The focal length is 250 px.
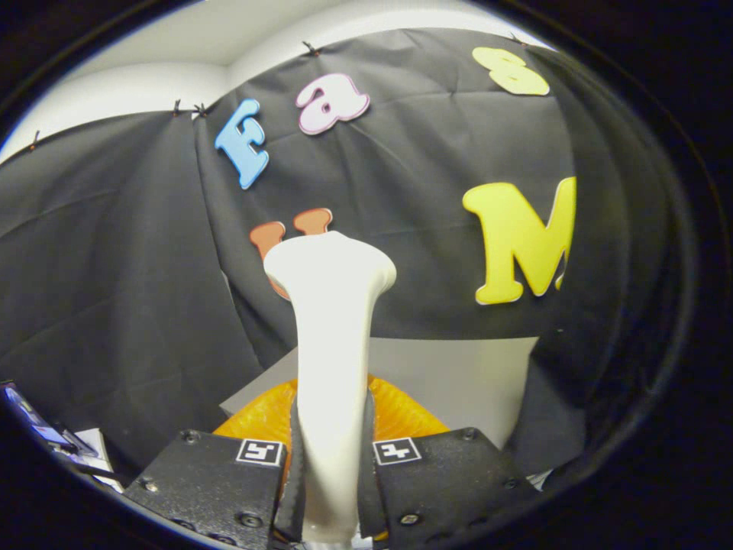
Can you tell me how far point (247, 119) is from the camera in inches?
22.68

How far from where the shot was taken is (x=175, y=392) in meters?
0.55

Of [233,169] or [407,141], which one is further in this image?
[233,169]

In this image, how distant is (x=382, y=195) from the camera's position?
55.9 centimetres

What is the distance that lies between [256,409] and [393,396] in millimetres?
68

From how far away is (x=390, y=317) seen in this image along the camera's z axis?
0.65 metres

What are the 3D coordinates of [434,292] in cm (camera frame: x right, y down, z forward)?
(16.9, 5.0, 58.9)

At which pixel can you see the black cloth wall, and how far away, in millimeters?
(129, 267), 485 millimeters

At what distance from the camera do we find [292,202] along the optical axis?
63.9cm

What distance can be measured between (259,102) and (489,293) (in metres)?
0.94

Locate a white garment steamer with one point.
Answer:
(332, 344)

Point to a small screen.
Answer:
[43, 426]

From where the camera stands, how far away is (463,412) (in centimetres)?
23.0

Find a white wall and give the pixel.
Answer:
[159,84]

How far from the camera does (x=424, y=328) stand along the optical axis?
0.63 meters

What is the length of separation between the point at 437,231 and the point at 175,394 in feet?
3.28

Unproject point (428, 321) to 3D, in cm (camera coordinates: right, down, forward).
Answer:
(16.4, 13.8, 61.7)

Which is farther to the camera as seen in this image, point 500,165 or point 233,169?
point 233,169

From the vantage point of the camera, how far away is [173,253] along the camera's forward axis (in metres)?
0.62

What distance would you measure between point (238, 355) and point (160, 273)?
46.0 cm

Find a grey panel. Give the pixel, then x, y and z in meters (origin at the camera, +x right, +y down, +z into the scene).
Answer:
(458,374), at (0.134, 0.158, 0.302)

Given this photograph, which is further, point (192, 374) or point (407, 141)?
point (192, 374)
